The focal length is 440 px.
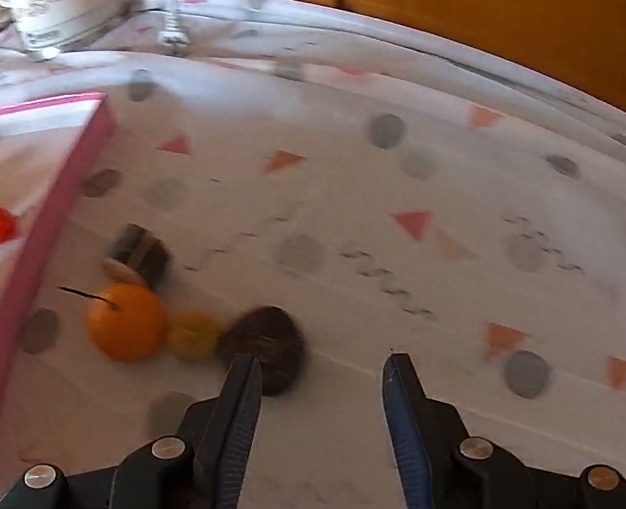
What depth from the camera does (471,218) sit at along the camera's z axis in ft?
0.93

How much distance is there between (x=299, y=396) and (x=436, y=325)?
86 mm

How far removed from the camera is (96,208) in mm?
277

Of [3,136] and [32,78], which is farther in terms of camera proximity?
[32,78]

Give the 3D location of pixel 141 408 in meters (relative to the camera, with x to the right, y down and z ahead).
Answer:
(-0.088, 0.079, 0.201)

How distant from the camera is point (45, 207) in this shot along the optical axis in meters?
0.24

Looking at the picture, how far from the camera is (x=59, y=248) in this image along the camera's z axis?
0.840 feet

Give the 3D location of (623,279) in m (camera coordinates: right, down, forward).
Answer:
(0.213, 0.018, 0.243)

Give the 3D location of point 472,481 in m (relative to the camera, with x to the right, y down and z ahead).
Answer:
(0.029, 0.042, 0.069)

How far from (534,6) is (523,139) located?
0.497 feet

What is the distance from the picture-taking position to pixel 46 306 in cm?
23.1

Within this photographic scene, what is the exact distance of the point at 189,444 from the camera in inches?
3.09

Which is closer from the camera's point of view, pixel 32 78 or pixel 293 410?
pixel 293 410

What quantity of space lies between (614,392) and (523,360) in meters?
0.07

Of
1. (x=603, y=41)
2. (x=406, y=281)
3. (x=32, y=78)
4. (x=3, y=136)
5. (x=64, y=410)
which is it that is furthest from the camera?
(x=32, y=78)

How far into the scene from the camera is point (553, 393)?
0.678ft

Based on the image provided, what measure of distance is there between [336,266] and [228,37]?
31.5cm

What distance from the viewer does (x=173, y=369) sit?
21.5 cm

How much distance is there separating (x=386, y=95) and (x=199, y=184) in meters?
0.16

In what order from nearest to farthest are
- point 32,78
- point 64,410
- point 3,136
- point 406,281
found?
point 64,410 → point 406,281 → point 3,136 → point 32,78

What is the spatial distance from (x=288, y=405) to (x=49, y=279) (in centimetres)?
17.1

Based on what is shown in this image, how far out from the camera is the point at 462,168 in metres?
0.30
